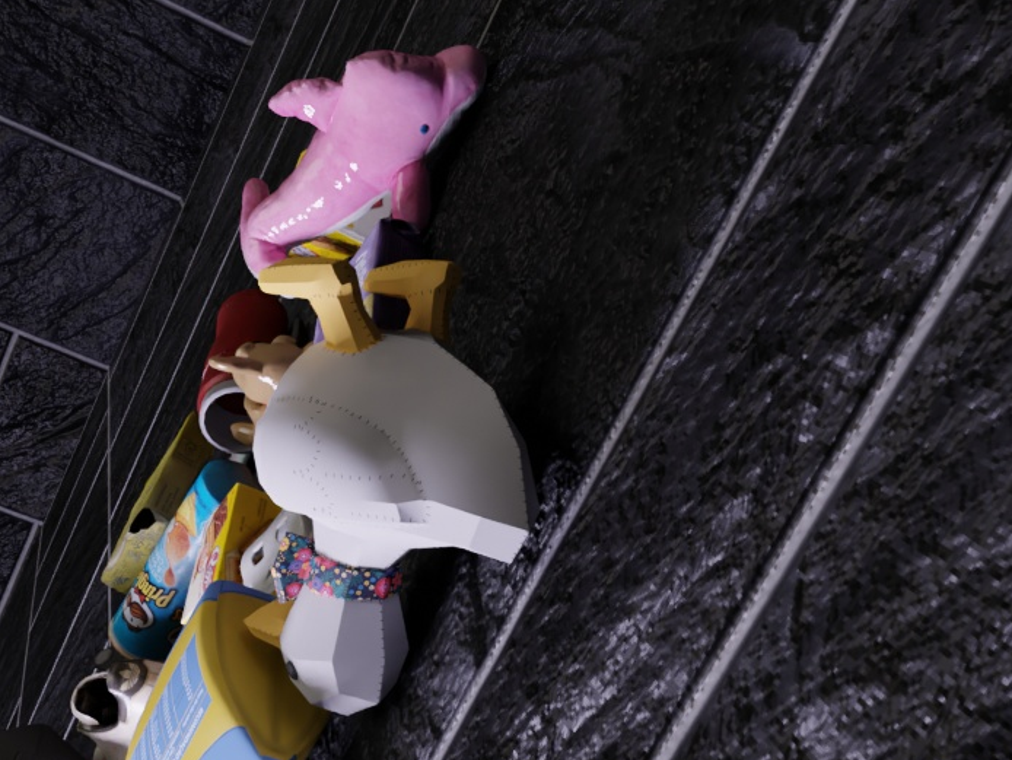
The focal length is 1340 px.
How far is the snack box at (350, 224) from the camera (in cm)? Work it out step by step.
Edge pixels: (288, 254), (391, 193)
Real size across the view ~ 11.6 cm
Apparent size = sqrt((391 - 288)**2 + (254 - 193)**2) = 120 px
Depth = focal length * real size / apparent size = 1340 * 11.6 / 120 = 129.5 cm
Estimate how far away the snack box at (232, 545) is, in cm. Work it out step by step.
Edge pixels: (259, 490), (183, 624)
Real size across the view ~ 12.9 cm
Apparent size = sqrt((259 - 183)**2 + (624 - 490)**2) = 154 px
Depth = focal length * real size / apparent size = 1340 * 12.9 / 154 = 112.2 cm
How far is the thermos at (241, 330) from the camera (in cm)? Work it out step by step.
Edge pixels: (267, 293), (209, 444)
Real size across the view ~ 16.2 cm
Apparent size = sqrt((267 - 209)**2 + (444 - 293)**2) = 162 px
Depth = focal length * real size / apparent size = 1340 * 16.2 / 162 = 134.0 cm
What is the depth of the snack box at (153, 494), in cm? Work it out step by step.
Edge pixels: (201, 433), (106, 586)
Real size across the view ~ 18.4 cm
Apparent size = sqrt((201 - 106)**2 + (586 - 433)**2) = 180 px
Depth = focal length * real size / apparent size = 1340 * 18.4 / 180 = 137.0 cm
